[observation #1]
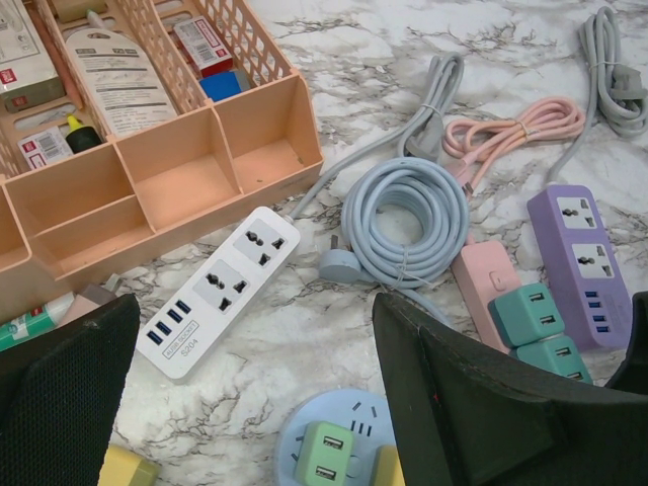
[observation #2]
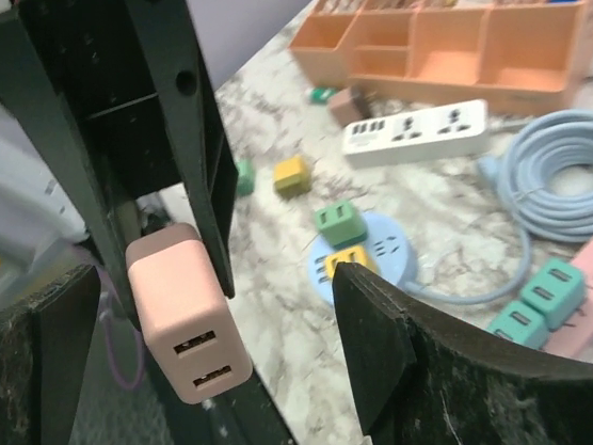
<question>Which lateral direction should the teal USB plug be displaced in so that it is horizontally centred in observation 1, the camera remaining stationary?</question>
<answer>Left.</answer>
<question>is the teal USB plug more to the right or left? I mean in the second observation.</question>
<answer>Right.</answer>
